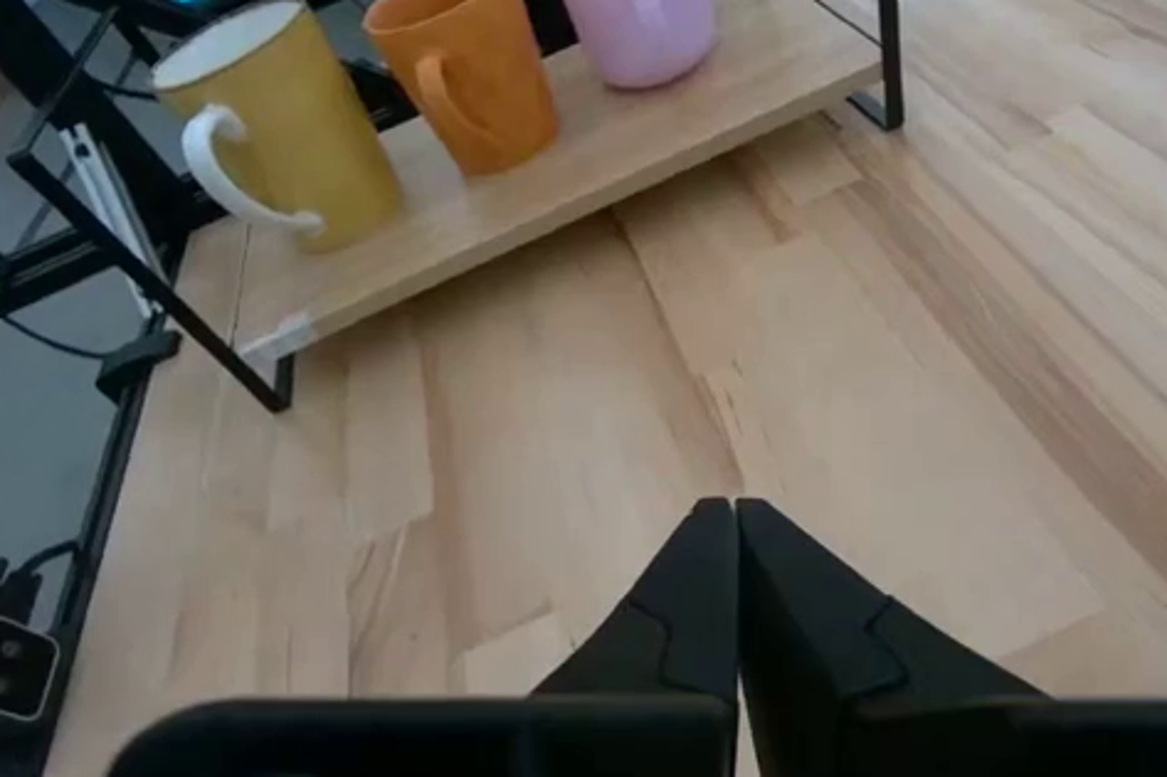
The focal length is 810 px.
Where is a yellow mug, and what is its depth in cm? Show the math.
Pixel: (287, 161)
Opposite edges: (193, 176), (354, 95)
Apparent size = sqrt((354 - 193)^2 + (176 - 95)^2) = 180 px
Actual size ≈ 9.8 cm
Distance from the camera = focal length * actual size / apparent size = 810 * 9.8 / 180 = 44.1 cm
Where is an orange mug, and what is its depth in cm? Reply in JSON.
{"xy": [445, 25], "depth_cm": 41.2}
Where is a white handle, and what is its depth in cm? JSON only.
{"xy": [215, 119], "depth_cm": 39.9}
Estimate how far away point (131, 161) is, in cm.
61.8
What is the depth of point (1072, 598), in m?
0.272
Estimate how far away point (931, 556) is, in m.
0.296
